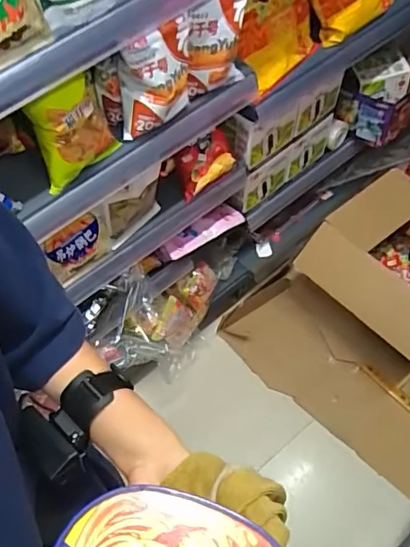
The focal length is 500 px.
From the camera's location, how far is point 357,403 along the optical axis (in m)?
1.482

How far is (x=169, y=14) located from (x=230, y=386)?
1052 millimetres

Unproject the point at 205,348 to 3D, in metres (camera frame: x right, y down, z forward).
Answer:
(-0.002, 0.243, 1.565)

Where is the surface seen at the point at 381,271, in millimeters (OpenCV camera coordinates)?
(471, 6, 1397)

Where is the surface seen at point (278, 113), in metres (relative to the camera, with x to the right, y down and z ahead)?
(0.155, -0.337, 1.165)

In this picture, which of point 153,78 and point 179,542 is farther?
point 153,78

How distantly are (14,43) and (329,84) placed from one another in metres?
0.812

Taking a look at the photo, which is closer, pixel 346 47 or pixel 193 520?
pixel 193 520

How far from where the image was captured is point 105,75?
0.862m

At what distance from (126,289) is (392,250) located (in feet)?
3.166

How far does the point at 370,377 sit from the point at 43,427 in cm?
128.9

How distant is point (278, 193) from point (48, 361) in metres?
1.139

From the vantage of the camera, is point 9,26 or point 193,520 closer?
point 193,520

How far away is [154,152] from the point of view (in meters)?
0.959

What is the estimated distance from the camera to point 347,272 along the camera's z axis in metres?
1.439

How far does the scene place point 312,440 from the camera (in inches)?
57.75

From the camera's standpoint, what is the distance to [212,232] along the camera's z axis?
1.295 m

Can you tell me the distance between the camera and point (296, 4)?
44.55 inches

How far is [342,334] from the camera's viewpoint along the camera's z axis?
1548 millimetres

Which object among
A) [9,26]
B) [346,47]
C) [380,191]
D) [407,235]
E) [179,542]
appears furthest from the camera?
[407,235]

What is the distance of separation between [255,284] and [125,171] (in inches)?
29.56

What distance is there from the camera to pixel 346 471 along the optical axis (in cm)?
141.3

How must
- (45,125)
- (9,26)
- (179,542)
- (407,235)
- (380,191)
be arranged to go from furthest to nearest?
(407,235) > (380,191) > (45,125) > (9,26) > (179,542)
